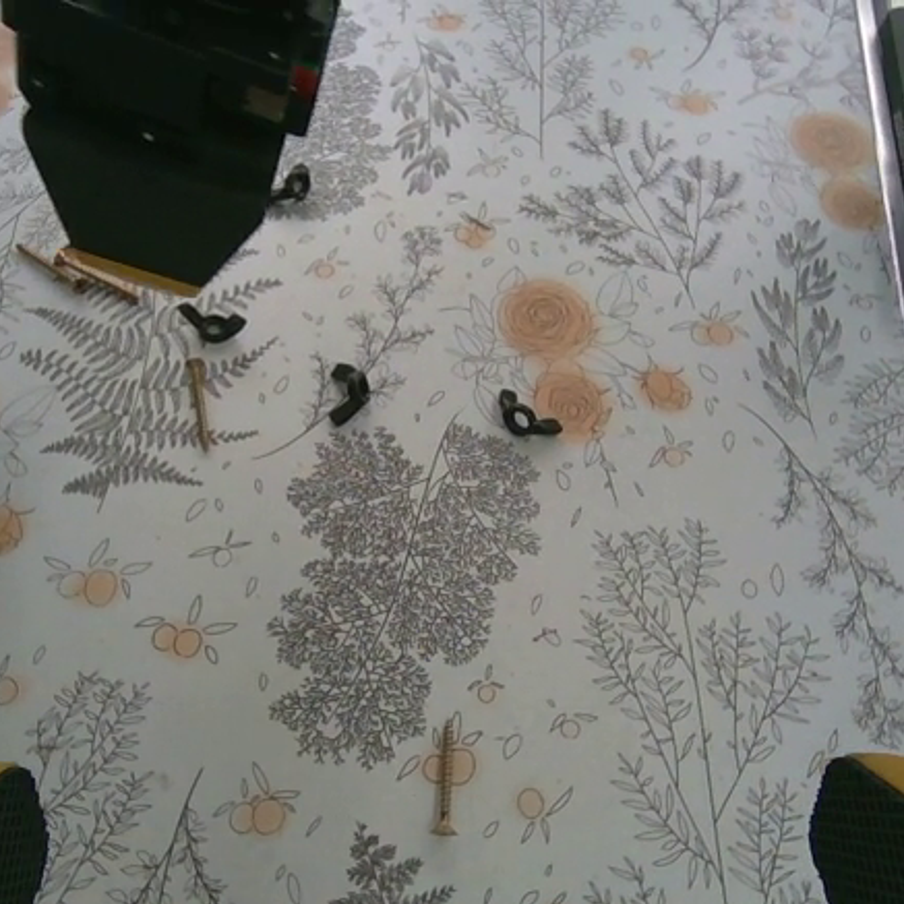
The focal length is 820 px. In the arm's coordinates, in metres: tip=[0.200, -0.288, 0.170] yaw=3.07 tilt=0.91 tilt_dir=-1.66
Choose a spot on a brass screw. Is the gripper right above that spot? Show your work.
Brass screw: at (445, 828)
Going straight down, the gripper lands at: (422, 865)
Error right in the image: about 0.007 m
Error up in the image: about 0.011 m
Image right, in the arm's axes = (cos(yaw), sin(yaw)) = (cos(3.07), sin(3.07)) = (-0.997, 0.072)
Image up, in the arm's axes = (-sin(yaw), cos(yaw)) = (-0.072, -0.997)
Move = error right * image right + error up * image up = 0.007 * (-0.997, 0.072) + 0.011 * (-0.072, -0.997) = (-0.008, -0.010) m
New position = tip + move = (0.200, -0.288) + (-0.008, -0.010) = (0.192, -0.298) m
Length of the move = sqrt((-0.008)^2 + (-0.010)^2) = 0.013 m
Lined up (within 0.02 m)? 0.013 < 0.02, so yes
